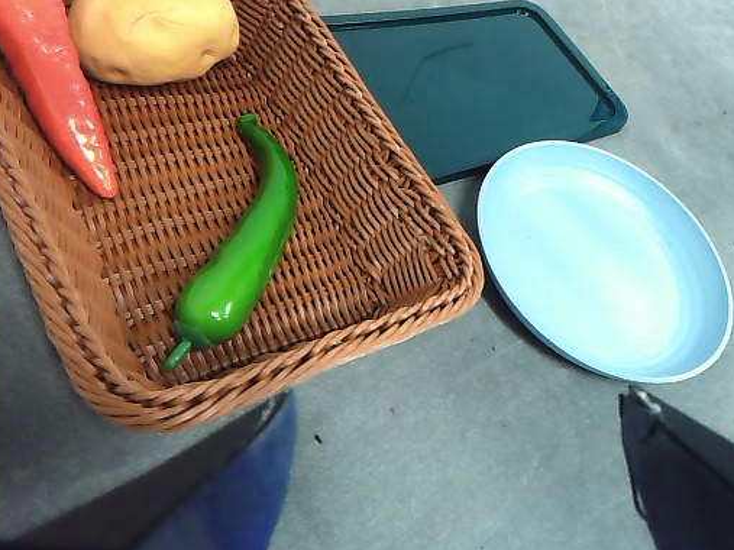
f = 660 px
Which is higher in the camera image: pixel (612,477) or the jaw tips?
The jaw tips
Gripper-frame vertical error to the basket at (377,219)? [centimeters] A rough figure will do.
Down 3 cm
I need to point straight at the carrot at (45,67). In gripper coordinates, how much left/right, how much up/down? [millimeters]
Left 205 mm, then up 55 mm
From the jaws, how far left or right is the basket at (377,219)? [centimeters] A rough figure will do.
Left 5 cm
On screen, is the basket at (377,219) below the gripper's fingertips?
No
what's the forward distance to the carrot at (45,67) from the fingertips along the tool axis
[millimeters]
About 226 mm
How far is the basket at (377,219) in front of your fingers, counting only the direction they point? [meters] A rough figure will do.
About 0.25 m
